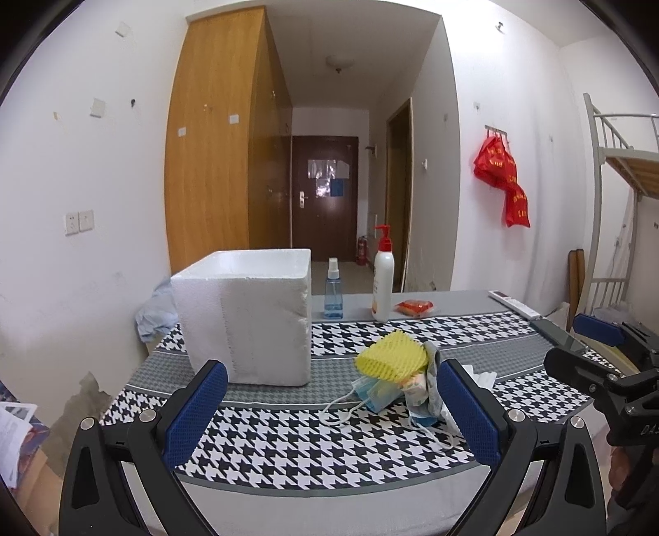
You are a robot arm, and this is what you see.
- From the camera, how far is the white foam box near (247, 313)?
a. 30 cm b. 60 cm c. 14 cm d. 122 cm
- a. 30 cm
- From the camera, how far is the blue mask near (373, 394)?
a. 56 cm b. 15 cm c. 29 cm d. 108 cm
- c. 29 cm
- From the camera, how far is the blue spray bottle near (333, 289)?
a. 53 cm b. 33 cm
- a. 53 cm
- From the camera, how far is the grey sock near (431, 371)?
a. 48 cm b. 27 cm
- b. 27 cm
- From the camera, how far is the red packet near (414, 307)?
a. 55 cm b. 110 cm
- a. 55 cm
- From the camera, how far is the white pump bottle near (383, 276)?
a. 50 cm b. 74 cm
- a. 50 cm
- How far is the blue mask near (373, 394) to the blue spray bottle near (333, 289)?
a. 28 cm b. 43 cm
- a. 28 cm
